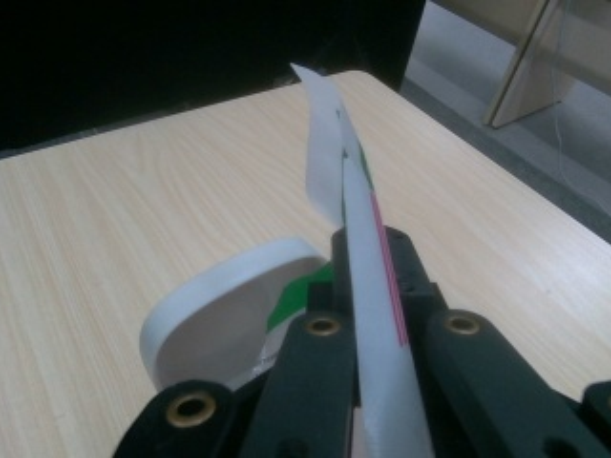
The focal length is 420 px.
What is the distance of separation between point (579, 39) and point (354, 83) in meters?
1.234

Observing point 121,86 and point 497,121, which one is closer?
point 121,86

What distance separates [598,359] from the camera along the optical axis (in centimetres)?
32.4

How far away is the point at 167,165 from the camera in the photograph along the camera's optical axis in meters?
0.435

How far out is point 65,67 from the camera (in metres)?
0.644

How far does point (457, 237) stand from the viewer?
403mm

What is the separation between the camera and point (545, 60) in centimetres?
150.4

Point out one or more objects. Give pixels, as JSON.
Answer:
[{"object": "white plastic packet", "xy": [344, 208]}]

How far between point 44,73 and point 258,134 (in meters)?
0.382

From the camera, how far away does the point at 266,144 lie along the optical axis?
1.551 ft

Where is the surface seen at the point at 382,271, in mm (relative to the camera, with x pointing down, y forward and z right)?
(9, 86, 16)

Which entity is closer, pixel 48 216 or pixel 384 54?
pixel 48 216

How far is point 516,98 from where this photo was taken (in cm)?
165.0

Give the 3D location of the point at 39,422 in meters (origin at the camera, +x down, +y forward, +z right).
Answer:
(0.121, 0.267, -0.166)

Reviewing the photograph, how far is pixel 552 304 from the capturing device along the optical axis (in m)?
0.357

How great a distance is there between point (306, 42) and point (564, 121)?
1.523 metres

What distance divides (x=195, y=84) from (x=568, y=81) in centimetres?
175.6

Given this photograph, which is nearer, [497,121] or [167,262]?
[167,262]
